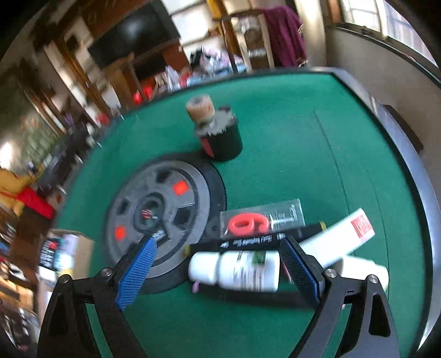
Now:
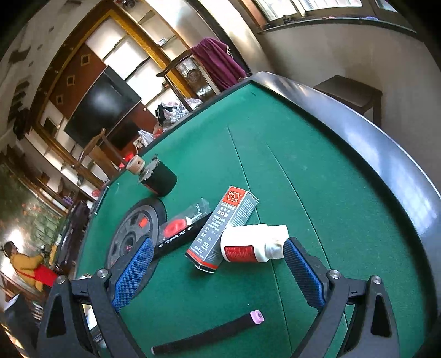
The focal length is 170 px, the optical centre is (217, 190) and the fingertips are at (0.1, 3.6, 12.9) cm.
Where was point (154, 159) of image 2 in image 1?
[222, 110]
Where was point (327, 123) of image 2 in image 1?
[409, 167]
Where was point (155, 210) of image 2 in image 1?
[205, 178]
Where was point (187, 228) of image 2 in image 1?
[275, 234]
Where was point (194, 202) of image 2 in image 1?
[283, 198]
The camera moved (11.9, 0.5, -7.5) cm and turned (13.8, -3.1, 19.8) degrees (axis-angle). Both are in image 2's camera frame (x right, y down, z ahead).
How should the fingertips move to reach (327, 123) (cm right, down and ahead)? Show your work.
In image 1: (409, 167)
Lens distortion: too large to triangulate
Depth by eye: about 18.7 cm
Right of the camera: about 15.3 cm
Down from the camera: about -9.3 cm
From the fingertips = (right, down, depth) - fingertips = (15.3, -9.3, 18.7) - (0.1, 3.6, 12.9) = (15.2, -12.9, 5.8) cm
Would closing now pinch that exact spot? no
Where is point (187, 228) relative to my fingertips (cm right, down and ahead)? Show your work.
In image 1: (275, 234)
Lens distortion: small
With the camera's turn undone = (275, 234) rotated by (-13.8, 3.1, -19.8) degrees = (311, 255)
Shift in x = 311 - 187 = 124 px
Pixels from centre = 311 - 217 = 94 px
Depth = (focal length * move right - pixels from centre * move ahead) / shift = (170 * 11.9 - 94 * (-7.5)) / 124 = (2023 - (-705)) / 124 = 2728 / 124 = 22.0 cm
Right of the camera: about -4.0 cm
Down from the camera: about 5.1 cm
From the fingertips = (right, down, depth) - fingertips = (-4.0, 5.1, 22.0) - (0.1, 3.6, 12.9) = (-4.1, 1.5, 9.1) cm
Would closing now pinch that exact spot? no
